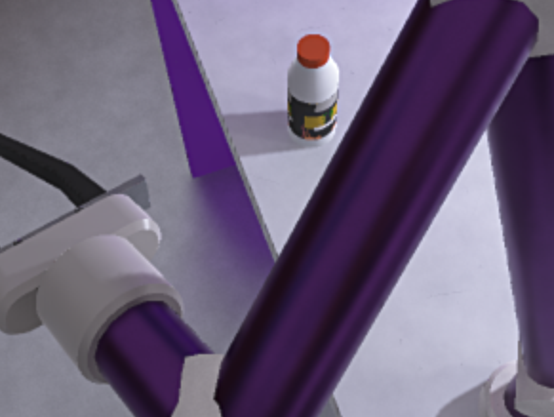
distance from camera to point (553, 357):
22.1 inches
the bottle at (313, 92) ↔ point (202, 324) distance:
32.6 inches
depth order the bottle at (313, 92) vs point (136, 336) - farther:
the bottle at (313, 92)
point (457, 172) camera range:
11.4 inches
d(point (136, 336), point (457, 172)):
5.7 inches
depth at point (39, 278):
14.7 inches
